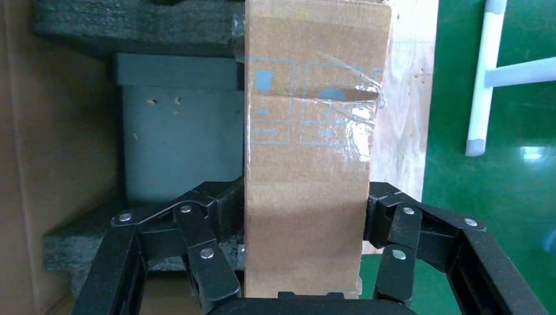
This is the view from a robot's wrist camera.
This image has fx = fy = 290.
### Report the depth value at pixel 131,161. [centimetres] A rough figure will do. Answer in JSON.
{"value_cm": 41}

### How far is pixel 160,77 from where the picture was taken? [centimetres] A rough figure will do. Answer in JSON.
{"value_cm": 36}

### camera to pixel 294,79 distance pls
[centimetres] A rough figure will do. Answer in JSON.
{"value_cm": 11}

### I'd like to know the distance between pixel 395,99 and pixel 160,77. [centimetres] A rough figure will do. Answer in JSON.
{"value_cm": 30}

